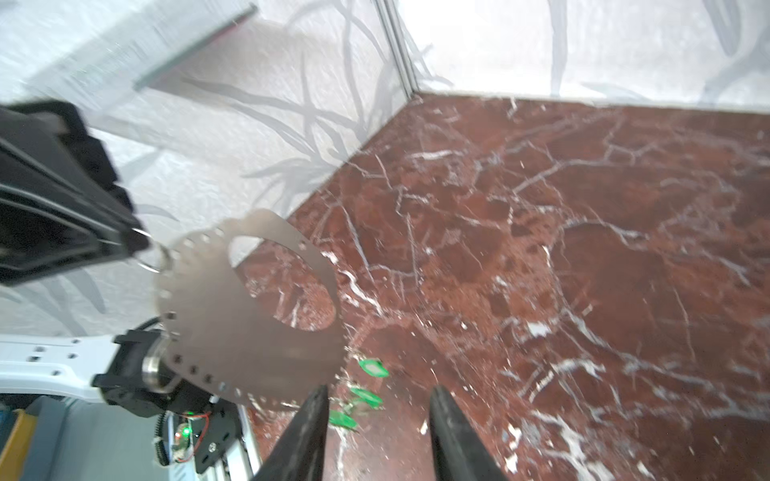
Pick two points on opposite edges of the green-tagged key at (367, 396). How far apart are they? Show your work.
Real size ≈ 3.9 cm
Edge pixels: (354, 387), (380, 405)
Apparent size = √((380 − 354)² + (405 − 387)²) = 32 px
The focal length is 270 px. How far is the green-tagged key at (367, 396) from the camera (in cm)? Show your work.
Distance from the camera = focal length × real size / apparent size = 270 × 3.9 / 32 = 32.9 cm
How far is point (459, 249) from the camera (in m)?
0.40
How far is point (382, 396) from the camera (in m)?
0.33
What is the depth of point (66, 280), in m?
0.53
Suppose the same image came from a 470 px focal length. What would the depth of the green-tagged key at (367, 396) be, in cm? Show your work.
Distance from the camera = focal length × real size / apparent size = 470 × 3.9 / 32 = 57.3 cm
